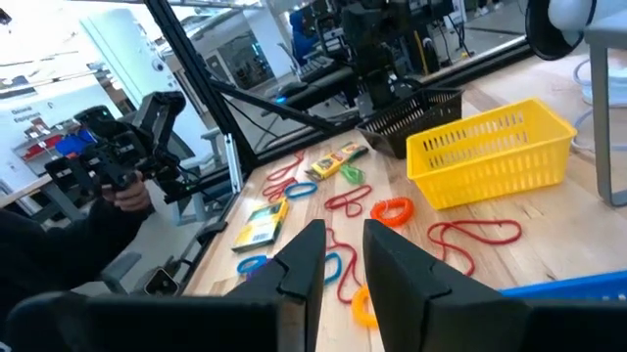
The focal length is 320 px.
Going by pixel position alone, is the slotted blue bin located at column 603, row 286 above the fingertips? no
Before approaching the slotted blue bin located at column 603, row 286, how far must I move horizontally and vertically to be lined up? right 143mm / down 58mm
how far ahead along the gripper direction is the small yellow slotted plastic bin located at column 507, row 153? 194mm
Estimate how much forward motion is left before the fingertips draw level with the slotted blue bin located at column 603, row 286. 42mm
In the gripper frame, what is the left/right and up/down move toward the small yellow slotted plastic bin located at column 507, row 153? right 173mm / down 28mm
